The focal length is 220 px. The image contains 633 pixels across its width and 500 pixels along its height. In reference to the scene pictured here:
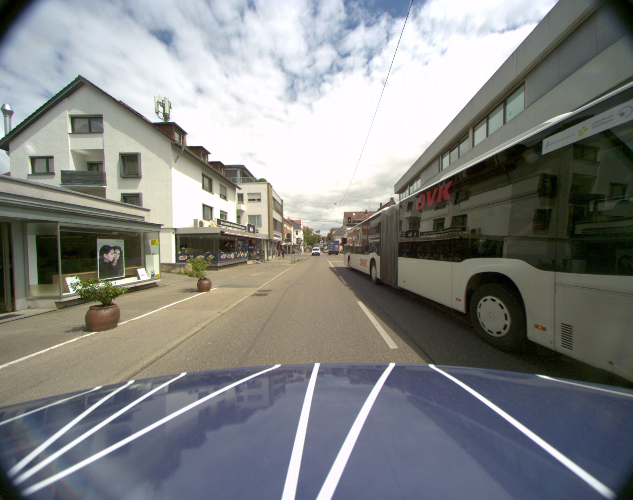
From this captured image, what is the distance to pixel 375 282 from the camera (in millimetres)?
10307

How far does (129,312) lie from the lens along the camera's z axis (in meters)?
5.83

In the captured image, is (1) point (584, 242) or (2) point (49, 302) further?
(2) point (49, 302)

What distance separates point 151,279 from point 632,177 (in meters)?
12.1

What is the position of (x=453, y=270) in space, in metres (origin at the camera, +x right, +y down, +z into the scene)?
(2.44, 0.33, 4.01)

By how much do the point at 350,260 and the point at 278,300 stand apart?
26.5 feet

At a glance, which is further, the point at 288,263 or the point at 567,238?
the point at 288,263

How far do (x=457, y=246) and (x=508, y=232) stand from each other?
2084mm

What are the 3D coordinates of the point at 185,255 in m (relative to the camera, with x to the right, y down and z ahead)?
(-9.26, 0.18, 15.59)

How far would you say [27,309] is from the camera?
17.9 feet

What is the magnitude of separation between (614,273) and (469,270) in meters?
1.69

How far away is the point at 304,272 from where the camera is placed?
15968 mm

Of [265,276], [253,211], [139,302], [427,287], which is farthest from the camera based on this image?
[253,211]

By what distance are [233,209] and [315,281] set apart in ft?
60.1

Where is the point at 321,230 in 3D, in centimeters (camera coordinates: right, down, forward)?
(85, -586, 5993)

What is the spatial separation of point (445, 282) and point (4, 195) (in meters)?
9.76

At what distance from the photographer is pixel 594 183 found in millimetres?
3479

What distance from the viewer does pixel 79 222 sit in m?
5.95

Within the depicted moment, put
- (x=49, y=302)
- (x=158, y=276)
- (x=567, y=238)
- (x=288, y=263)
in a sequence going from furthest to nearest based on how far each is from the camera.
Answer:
(x=288, y=263)
(x=158, y=276)
(x=49, y=302)
(x=567, y=238)

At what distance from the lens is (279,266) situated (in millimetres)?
20958

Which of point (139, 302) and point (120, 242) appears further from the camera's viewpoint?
point (120, 242)

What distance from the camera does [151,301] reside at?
7.08m

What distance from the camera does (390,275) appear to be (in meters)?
7.20
